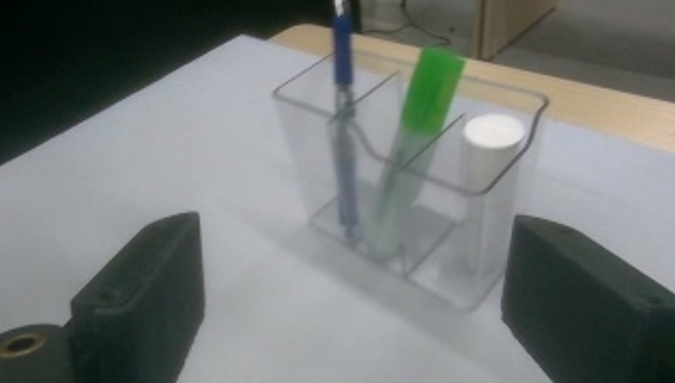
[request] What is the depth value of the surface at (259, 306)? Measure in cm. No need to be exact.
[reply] 27 cm.
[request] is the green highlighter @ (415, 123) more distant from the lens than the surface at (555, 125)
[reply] No.
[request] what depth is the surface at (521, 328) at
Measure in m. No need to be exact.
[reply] 0.09 m.
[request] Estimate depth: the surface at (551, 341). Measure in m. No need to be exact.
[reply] 0.09 m.
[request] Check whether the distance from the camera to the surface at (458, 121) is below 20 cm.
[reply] No.
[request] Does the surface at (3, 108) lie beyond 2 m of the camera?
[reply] No.
